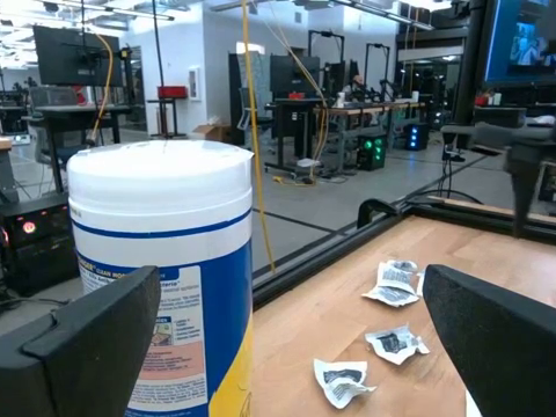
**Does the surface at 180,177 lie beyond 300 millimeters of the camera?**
no

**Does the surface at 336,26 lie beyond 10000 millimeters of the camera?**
no

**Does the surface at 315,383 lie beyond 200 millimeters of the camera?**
yes

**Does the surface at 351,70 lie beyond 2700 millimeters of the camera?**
yes

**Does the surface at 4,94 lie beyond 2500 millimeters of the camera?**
yes

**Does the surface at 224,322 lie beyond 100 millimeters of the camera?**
yes

